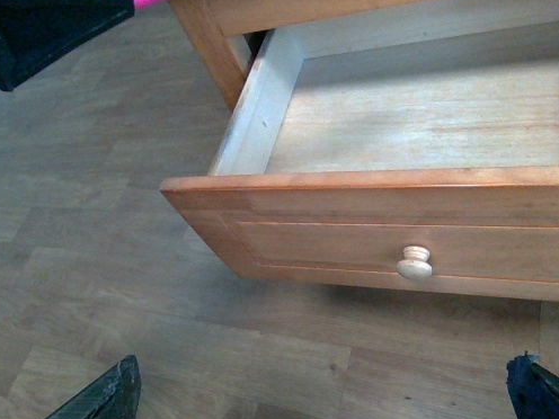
> To group a napkin with the round wooden knob, which side of the photo, left or right, should it be placed on?
right
> From the camera's view, to which side is the round wooden knob displaced from the gripper, left or right?
right
